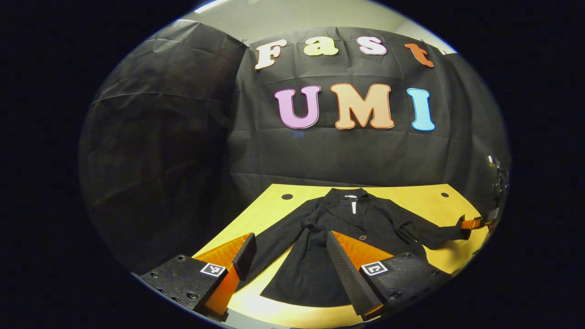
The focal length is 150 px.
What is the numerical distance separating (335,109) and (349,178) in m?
0.45

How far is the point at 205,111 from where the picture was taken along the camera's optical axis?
26.18 inches

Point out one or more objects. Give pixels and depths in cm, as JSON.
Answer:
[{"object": "black garment", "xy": [310, 255], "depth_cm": 29.4}]

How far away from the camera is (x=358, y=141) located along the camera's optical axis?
0.72 metres

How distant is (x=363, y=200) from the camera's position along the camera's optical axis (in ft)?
1.66

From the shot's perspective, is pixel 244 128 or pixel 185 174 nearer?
pixel 185 174

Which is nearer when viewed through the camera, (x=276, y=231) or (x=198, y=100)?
(x=276, y=231)

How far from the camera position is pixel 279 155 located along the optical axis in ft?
3.06

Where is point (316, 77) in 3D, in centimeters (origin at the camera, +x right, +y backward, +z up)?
(14.1, -70.6, 60.0)

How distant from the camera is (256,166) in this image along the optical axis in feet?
3.22

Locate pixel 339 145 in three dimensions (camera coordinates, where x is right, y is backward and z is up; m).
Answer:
(0.264, -0.770, 0.133)

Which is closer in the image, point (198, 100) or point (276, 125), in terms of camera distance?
point (198, 100)

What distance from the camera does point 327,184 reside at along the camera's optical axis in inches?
33.70

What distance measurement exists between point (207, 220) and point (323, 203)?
670 millimetres

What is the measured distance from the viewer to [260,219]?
47.1 cm

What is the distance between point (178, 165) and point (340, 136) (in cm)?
83.8

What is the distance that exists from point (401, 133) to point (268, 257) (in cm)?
85.2

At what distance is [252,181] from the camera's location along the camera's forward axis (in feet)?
3.30
